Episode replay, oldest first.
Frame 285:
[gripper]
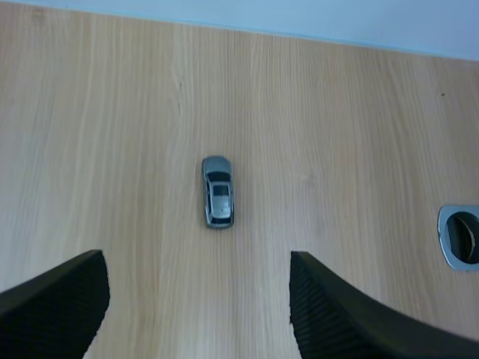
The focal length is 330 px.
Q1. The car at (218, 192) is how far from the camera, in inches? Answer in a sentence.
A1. It's roughly 11.4 in from the lens.

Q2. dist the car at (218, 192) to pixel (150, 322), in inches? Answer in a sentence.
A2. I get 4.8 in.

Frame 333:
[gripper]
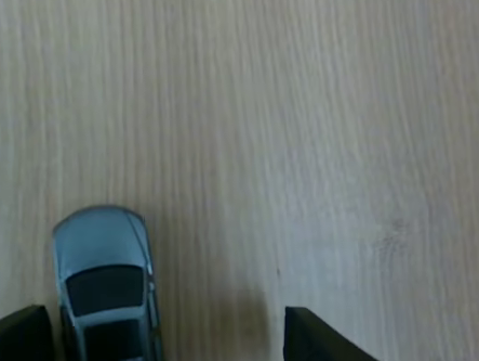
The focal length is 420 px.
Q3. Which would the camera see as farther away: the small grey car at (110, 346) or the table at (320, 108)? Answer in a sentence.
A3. The table sits farther back.

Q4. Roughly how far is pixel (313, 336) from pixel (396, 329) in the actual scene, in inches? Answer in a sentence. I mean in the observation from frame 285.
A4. They're about 1.2 in apart.

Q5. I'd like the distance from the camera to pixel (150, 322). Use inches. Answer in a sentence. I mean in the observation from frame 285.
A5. I'd estimate 10.7 in.

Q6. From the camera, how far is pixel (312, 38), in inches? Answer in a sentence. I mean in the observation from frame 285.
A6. The depth is 14.9 in.

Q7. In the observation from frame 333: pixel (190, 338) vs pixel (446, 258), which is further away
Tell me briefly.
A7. pixel (446, 258)

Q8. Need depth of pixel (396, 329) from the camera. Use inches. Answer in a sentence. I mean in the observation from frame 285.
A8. I'd estimate 2.5 in.

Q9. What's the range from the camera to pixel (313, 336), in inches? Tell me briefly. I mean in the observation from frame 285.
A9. Looks like 3.5 in.

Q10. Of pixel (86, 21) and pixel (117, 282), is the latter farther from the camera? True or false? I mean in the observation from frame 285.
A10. False

